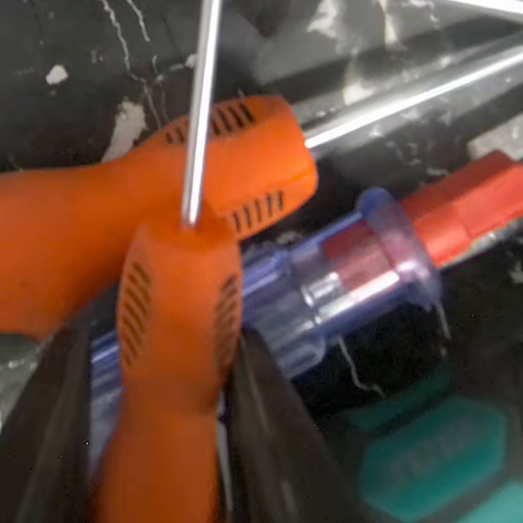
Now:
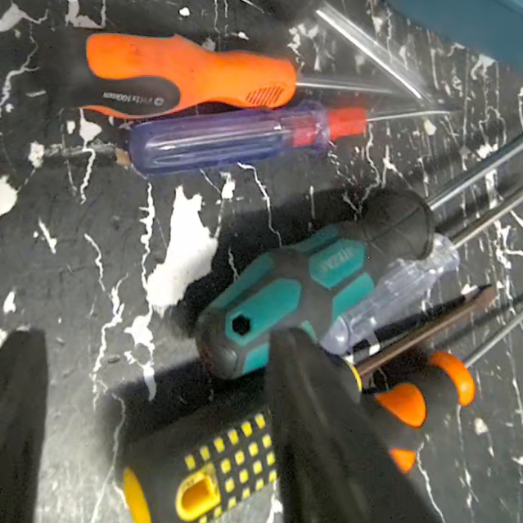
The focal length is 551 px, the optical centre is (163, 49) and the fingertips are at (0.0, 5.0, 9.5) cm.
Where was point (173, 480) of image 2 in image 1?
out of view
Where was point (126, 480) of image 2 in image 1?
out of view
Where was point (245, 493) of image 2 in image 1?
out of view
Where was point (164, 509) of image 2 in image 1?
out of view
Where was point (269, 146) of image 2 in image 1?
[285, 324]
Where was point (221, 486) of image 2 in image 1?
out of view
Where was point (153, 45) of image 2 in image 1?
out of view
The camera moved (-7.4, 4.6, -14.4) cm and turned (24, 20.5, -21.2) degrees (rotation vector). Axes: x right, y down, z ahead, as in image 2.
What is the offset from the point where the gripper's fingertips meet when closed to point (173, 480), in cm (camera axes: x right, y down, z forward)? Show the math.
In image 1: out of view, so can't triangulate
Estimated depth ≈ 17.0 cm
Right of the camera ≈ 0.3 cm
Down from the camera ≈ 12.5 cm
Offset = (right, down, depth) - fingertips = (0.3, 12.5, 17.0) - (0.0, 5.0, 9.5) = (0.3, 7.5, 7.5) cm
Between the fingers? no
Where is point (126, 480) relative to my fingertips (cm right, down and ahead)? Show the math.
In image 1: out of view, so can't triangulate
Estimated depth ≈ 17.7 cm
Right of the camera ≈ -1.2 cm
Down from the camera ≈ 13.0 cm
Offset = (right, down, depth) - fingertips = (-1.2, 13.0, 17.7) - (0.0, 5.0, 9.5) = (-1.2, 8.0, 8.2) cm
Between the fingers? no
